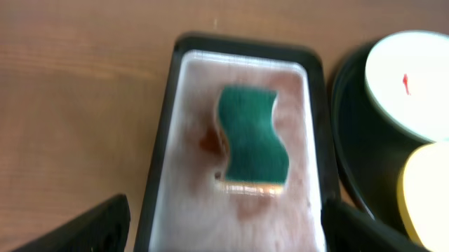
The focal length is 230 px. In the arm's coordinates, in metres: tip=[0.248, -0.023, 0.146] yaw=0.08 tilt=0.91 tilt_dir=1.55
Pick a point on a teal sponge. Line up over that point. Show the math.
Teal sponge: pixel (251, 134)
Going straight down, the gripper lands at: (205, 222)
Gap right in the picture ≈ 0.045 m
Gap up in the picture ≈ 0.088 m
Picture right, in the arm's axes = (cos(yaw), sin(yaw)) = (cos(0.08), sin(0.08)) = (0.997, 0.080)
Picture up, in the arm's axes = (-sin(yaw), cos(yaw)) = (-0.080, 0.997)
Move = gap right * picture right + gap up * picture up = 0.045 * (0.997, 0.080) + 0.088 * (-0.080, 0.997) = (0.038, 0.091) m
New position = tip + move = (0.248, -0.023) + (0.038, 0.091) = (0.286, 0.068) m
Distance to move = sqrt(0.038^2 + 0.091^2) = 0.099 m
Already lined up (within 0.02 m)? 0.099 >= 0.02, so no
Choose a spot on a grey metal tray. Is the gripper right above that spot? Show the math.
Grey metal tray: pixel (242, 66)
Going straight down, the gripper lands at: (205, 222)
Gap right in the picture ≈ 0.042 m
Gap up in the picture ≈ 0.199 m
Picture right, in the arm's axes = (cos(yaw), sin(yaw)) = (cos(0.08), sin(0.08)) = (0.997, 0.080)
Picture up, in the arm's axes = (-sin(yaw), cos(yaw)) = (-0.080, 0.997)
Move = gap right * picture right + gap up * picture up = 0.042 * (0.997, 0.080) + 0.199 * (-0.080, 0.997) = (0.026, 0.202) m
New position = tip + move = (0.248, -0.023) + (0.026, 0.202) = (0.274, 0.179) m
Distance to move = sqrt(0.026^2 + 0.202^2) = 0.204 m
Lined up (within 0.02 m)? 0.204 >= 0.02, so no
